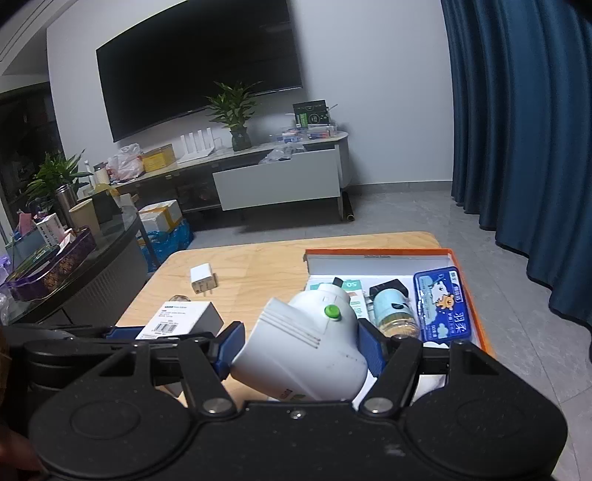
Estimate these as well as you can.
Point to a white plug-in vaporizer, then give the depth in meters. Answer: [307, 348], 0.10 meters
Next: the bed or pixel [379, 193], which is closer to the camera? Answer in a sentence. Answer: I don't see a bed.
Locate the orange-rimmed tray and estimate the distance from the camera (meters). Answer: [377, 254], 0.39 meters
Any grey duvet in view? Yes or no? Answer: No
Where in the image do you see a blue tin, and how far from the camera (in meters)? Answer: [442, 305], 0.27 meters
